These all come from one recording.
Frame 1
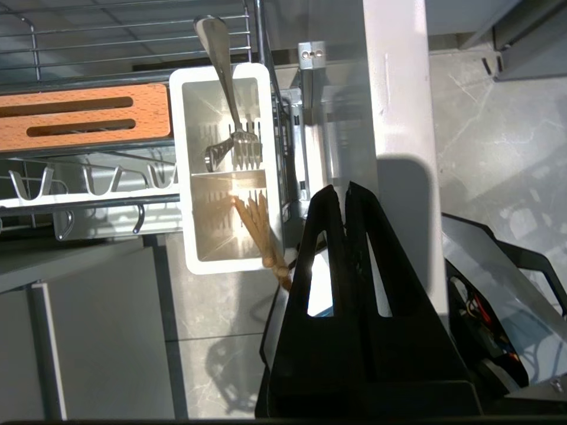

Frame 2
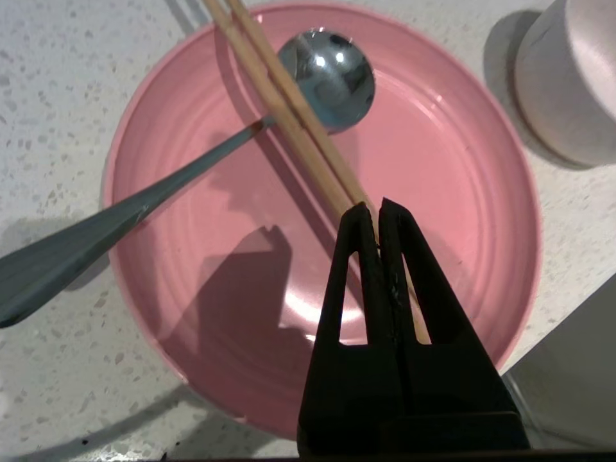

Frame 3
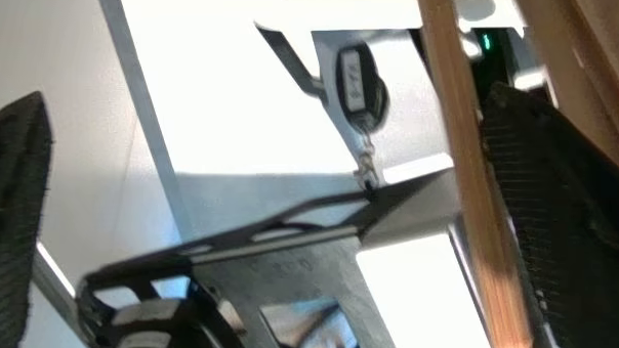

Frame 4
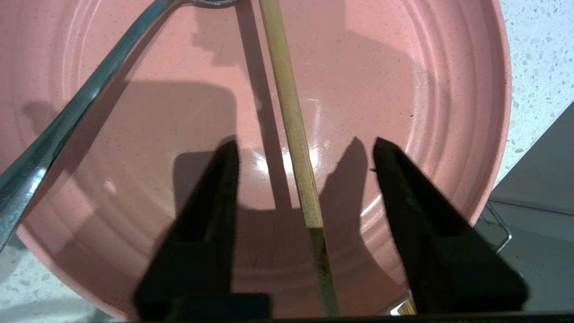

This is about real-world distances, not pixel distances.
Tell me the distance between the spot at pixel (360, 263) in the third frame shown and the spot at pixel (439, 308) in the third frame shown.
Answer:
Approximately 5.0cm
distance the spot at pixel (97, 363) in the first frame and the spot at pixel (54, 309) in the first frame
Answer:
Approximately 11.6cm
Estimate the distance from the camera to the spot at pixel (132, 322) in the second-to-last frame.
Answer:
Approximately 41.6cm
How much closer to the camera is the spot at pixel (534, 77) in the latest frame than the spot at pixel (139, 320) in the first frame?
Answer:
54.7cm
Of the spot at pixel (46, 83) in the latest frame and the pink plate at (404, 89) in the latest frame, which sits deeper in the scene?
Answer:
The pink plate at (404, 89) in the latest frame
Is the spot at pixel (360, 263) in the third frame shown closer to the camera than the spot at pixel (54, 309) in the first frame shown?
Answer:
Yes
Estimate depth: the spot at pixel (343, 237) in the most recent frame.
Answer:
Approximately 15.1cm
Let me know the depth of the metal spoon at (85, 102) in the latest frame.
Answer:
Approximately 11.4cm
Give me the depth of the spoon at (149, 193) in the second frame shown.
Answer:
Approximately 17.7cm
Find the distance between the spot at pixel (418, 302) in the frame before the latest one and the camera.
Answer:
Approximately 37.6cm
